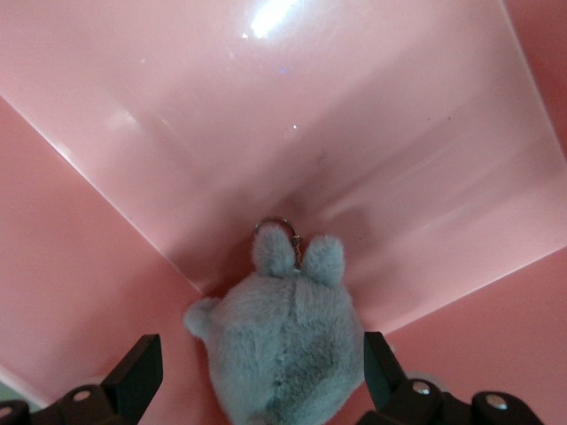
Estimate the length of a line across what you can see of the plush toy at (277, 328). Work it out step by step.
Actual size ≈ 8.6 cm
Opposite edges: (206, 346), (353, 310)
Size in pixels = √((353 − 206)² + (346 − 310)²) = 151 px
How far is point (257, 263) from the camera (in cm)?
18.7
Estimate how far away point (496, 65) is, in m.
0.160
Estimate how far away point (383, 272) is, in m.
0.217
